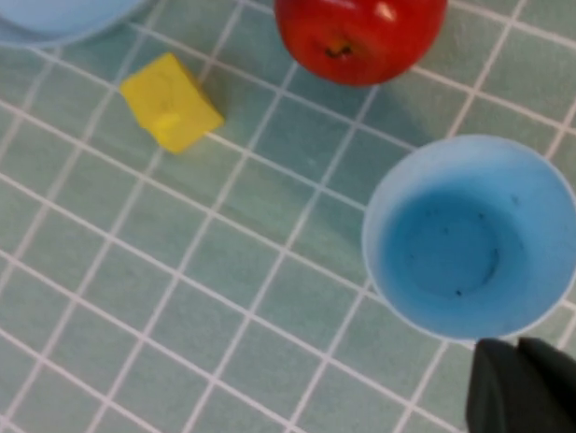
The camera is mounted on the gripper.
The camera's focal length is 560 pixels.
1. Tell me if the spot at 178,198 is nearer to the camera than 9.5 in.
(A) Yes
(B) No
B
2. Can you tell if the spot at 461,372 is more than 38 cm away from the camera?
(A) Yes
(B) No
B
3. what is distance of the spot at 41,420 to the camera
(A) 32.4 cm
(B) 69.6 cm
A
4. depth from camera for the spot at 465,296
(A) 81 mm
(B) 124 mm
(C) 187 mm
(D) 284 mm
D
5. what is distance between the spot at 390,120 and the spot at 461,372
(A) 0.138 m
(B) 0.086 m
A
